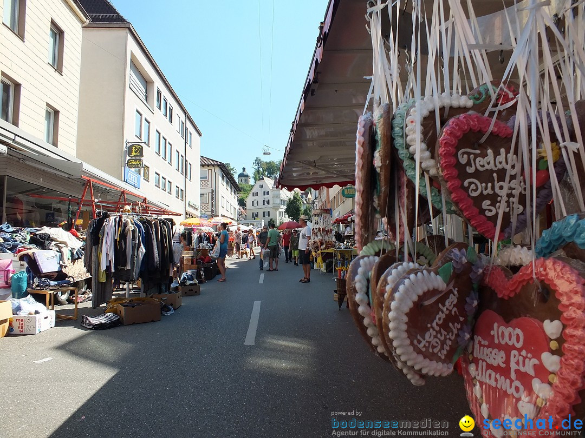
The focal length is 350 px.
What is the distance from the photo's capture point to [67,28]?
13.2 meters

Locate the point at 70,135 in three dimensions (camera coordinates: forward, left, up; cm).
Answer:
(1354, 851, 319)

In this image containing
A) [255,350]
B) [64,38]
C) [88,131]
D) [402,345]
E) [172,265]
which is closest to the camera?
[402,345]

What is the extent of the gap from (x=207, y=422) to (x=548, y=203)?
99.4 inches

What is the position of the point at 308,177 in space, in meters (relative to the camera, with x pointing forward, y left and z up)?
(7.38, -0.33, 0.87)

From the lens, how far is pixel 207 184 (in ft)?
147

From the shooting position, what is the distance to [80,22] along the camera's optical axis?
14305mm

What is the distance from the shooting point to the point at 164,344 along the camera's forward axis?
4.48 metres

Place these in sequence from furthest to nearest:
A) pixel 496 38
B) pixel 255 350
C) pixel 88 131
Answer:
pixel 88 131 → pixel 255 350 → pixel 496 38

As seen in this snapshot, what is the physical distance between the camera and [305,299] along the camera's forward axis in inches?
289

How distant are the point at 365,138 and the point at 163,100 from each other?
1133 inches

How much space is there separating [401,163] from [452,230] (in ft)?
2.90

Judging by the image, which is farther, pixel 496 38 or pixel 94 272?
pixel 94 272

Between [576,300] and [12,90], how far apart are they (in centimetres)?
1392

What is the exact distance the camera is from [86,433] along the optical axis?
2451 mm

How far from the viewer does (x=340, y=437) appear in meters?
2.38

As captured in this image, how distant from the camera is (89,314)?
6.19 m

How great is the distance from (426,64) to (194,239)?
16.9 m

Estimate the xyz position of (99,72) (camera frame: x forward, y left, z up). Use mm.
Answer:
(19406, 10625, 8092)

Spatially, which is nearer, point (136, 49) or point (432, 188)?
point (432, 188)

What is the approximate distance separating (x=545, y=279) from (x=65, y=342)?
17.9 ft

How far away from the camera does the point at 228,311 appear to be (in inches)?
248

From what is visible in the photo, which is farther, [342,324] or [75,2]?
[75,2]
